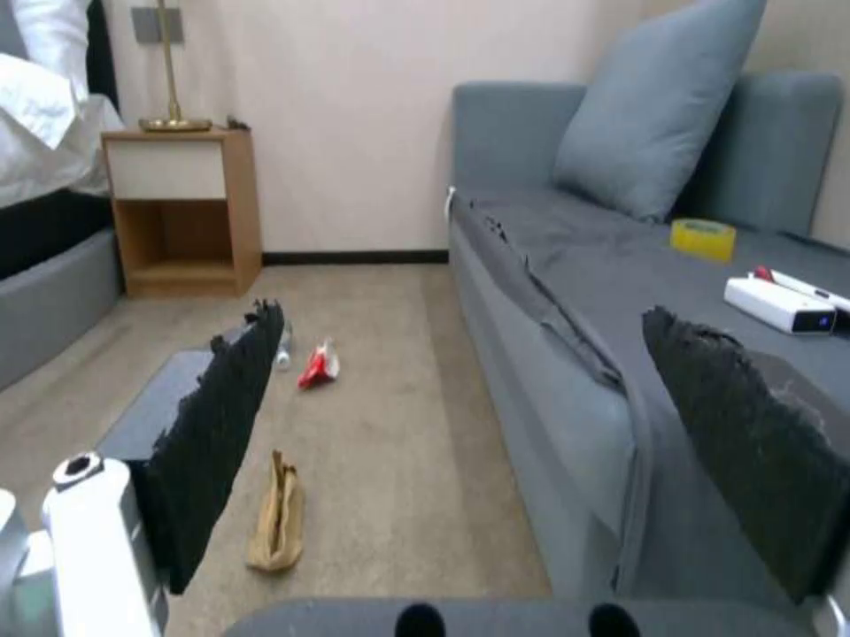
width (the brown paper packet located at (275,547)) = 7.5 centimetres
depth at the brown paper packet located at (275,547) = 68.3 centimetres
